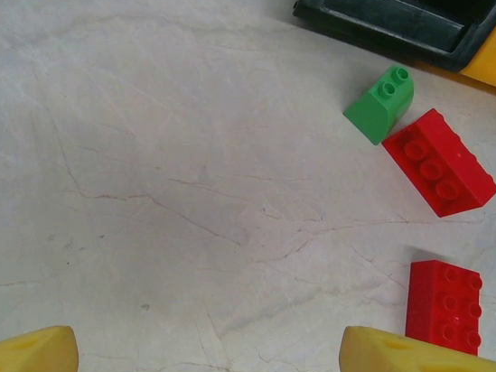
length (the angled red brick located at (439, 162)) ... 6 centimetres
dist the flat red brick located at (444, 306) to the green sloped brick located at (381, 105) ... 12 centimetres
